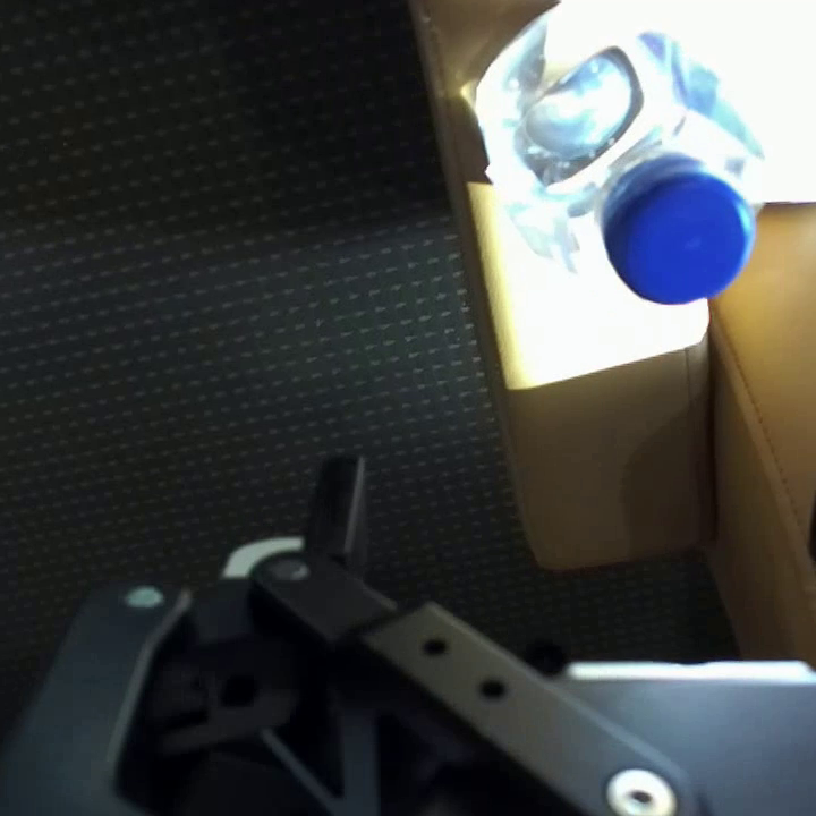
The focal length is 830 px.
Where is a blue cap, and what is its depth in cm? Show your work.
Position in the image: (680, 235)
Edges: (622, 169), (727, 288)
Size in pixels = sqrt((727 - 622)**2 + (288 - 169)**2) = 159 px
Real size ~ 3.4 cm
Distance from the camera = focal length * real size / size in pixels = 830 * 3.4 / 159 = 17.7 cm
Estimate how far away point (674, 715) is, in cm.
9.1
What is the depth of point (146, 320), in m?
1.01
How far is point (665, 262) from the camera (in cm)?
17.3
